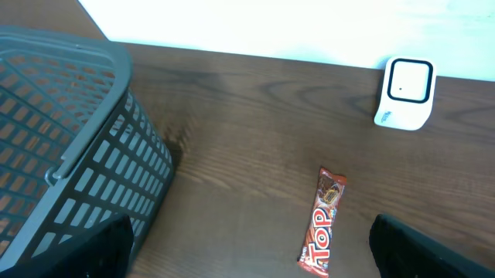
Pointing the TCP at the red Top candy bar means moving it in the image down.
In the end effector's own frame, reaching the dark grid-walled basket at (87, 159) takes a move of 170 mm to the left, 62 mm down and 155 mm forward.
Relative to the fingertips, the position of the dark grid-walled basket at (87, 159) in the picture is higher.
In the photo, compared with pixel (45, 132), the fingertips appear lower.
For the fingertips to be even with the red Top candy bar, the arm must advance 217 mm.
